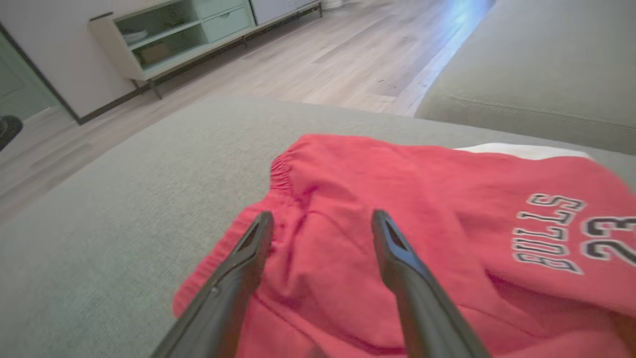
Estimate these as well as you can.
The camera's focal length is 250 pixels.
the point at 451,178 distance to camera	7.0 inches
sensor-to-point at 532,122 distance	13.4 inches
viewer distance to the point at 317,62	62.4 inches
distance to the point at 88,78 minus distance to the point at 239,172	49.1 inches
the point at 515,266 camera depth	4.8 inches
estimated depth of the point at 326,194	6.0 inches
